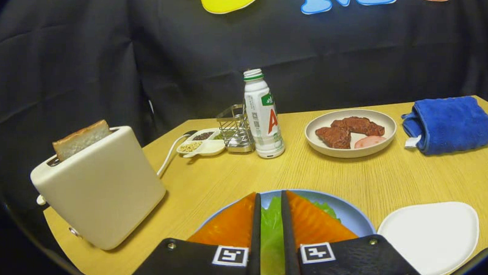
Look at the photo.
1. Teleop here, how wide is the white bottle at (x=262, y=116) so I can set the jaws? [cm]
5.8 centimeters.
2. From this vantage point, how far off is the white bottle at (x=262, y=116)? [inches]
15.2 inches.
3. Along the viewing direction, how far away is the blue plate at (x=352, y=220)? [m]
0.179 meters.
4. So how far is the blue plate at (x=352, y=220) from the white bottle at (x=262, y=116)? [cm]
26.7 centimeters.
